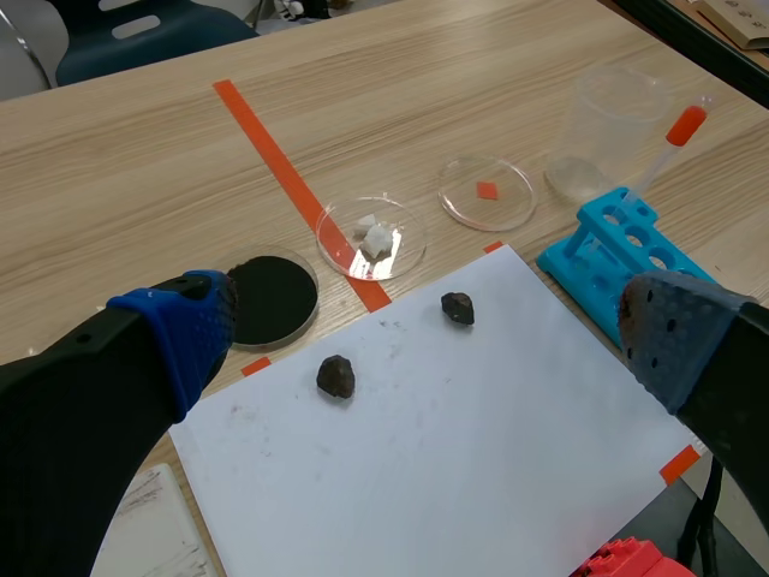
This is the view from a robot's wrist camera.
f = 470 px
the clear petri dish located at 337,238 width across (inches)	3.7
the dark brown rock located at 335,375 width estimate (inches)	1.0
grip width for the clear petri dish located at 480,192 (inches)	3.6
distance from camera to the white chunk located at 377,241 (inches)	15.2
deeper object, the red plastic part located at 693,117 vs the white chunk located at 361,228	white chunk
